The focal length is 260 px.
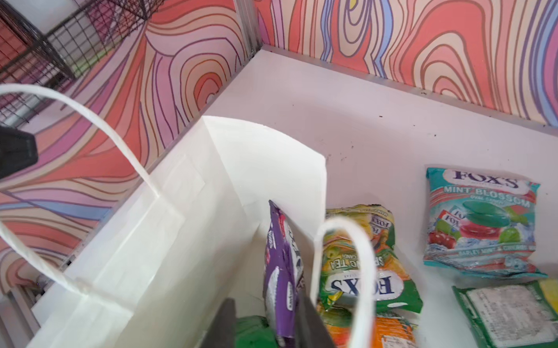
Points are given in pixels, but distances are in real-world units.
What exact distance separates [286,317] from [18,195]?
487mm

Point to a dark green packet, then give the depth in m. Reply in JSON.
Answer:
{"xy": [550, 334], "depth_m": 0.309}

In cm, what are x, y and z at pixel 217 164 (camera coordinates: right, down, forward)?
(-6.1, -0.9, 25.1)

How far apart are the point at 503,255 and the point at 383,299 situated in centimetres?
16.5

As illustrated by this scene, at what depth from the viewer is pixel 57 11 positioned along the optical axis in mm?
247

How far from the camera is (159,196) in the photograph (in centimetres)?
20.5

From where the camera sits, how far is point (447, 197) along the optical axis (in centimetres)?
39.9

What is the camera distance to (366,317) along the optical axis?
0.270 feet

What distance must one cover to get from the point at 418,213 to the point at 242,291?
0.956 ft

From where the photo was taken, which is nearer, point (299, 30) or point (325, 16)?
point (325, 16)

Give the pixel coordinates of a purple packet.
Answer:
(281, 261)

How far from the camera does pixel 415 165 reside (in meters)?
0.464

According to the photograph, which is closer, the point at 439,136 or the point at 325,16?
the point at 439,136

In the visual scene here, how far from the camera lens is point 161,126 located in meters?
0.596

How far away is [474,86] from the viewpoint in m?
0.507

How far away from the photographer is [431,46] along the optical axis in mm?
494

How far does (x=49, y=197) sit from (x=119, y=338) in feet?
1.292

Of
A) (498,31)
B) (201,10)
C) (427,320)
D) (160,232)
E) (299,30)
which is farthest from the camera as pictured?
(299,30)

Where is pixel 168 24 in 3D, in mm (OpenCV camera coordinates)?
(-228, -286, 508)
